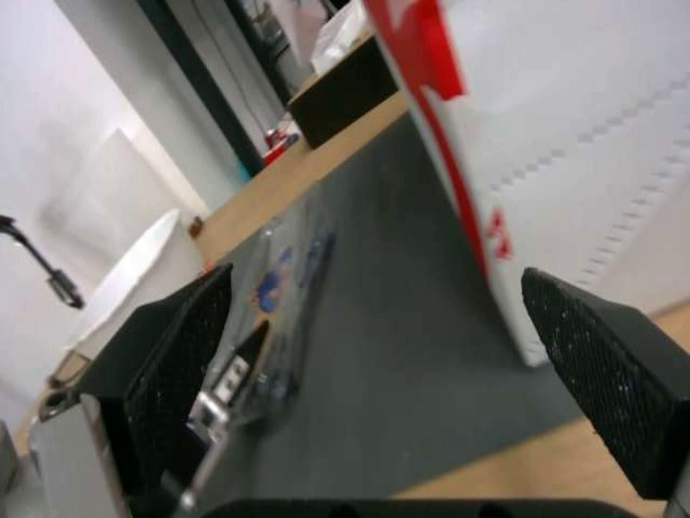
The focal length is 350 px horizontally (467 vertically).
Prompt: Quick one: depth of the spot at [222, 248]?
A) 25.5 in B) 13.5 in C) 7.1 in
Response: A) 25.5 in

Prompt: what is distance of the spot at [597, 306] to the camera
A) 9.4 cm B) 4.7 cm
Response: A) 9.4 cm

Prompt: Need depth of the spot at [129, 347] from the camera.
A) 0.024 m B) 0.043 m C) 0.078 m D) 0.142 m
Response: C) 0.078 m

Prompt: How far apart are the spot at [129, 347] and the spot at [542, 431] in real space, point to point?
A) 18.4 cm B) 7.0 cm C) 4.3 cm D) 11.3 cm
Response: A) 18.4 cm

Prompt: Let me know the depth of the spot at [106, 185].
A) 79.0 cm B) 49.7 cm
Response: A) 79.0 cm

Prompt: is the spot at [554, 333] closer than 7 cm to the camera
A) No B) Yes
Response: A) No

